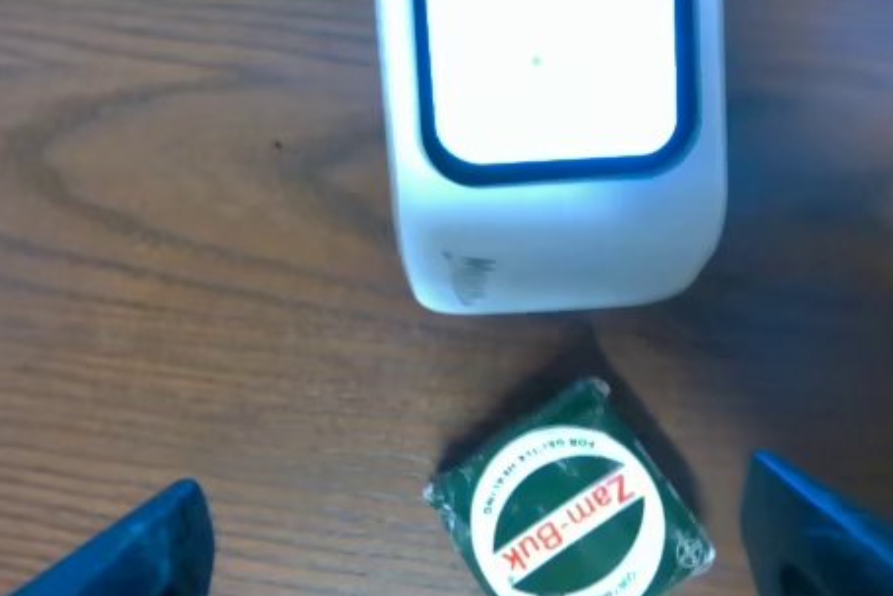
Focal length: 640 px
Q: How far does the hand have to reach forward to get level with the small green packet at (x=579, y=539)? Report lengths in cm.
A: Looks like 6.5 cm.
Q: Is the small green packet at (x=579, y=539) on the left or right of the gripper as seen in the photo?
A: For the small green packet at (x=579, y=539), it's right.
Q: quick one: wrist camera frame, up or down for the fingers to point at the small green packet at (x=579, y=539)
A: That's a move down.
